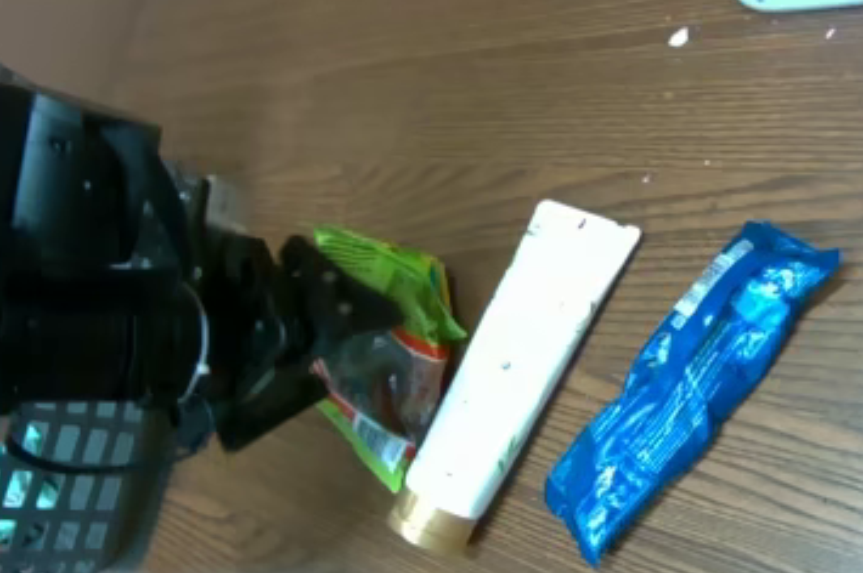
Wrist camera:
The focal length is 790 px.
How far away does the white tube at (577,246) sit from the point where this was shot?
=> ~0.457 m
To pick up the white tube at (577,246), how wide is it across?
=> ~0.056 m
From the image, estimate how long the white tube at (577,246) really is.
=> ~0.212 m
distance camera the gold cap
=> ~0.439 m
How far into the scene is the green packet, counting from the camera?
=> ~0.490 m
